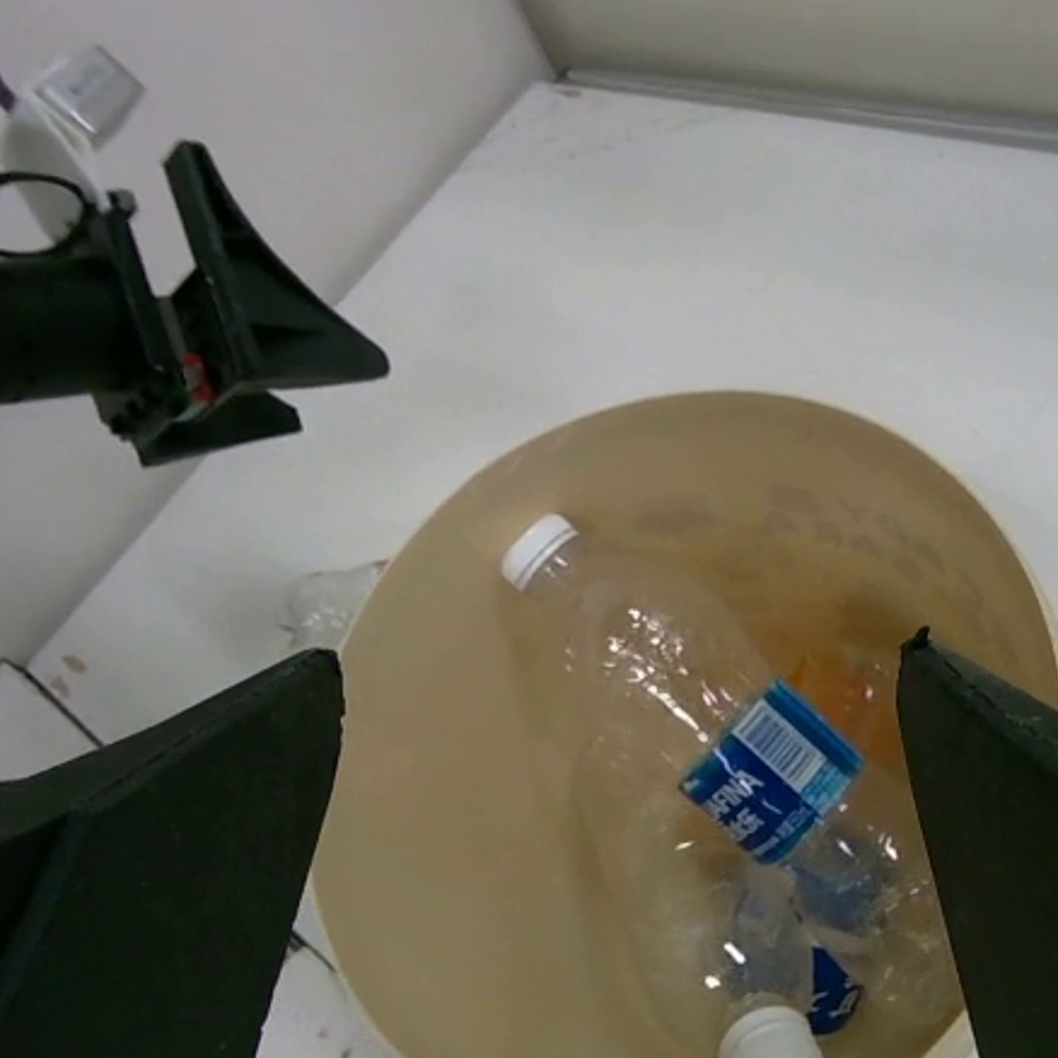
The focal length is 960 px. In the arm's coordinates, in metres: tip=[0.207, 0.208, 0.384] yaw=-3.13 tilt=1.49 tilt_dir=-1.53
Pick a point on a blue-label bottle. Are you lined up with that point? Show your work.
Blue-label bottle: at (725, 733)
Going straight down, the gripper lands at: (873, 985)
Gap right in the picture ~ -0.027 m
Gap up in the picture ~ 0.065 m
Picture right, in the arm's axes = (cos(yaw), sin(yaw)) = (cos(-3.13), sin(-3.13)) = (-1.000, -0.012)
Picture up, in the arm's axes = (-sin(yaw), cos(yaw)) = (0.012, -1.000)
Move = gap right * picture right + gap up * picture up = -0.027 * (-1.000, -0.012) + 0.065 * (0.012, -1.000) = (0.028, -0.065) m
Goal = tip + move = (0.207, 0.208) + (0.028, -0.065) = (0.235, 0.143) m
Distance to move = sqrt(0.028**2 + (-0.065)**2) = 0.071 m
Lined up (within 0.02 m)? 0.071 >= 0.02, so no
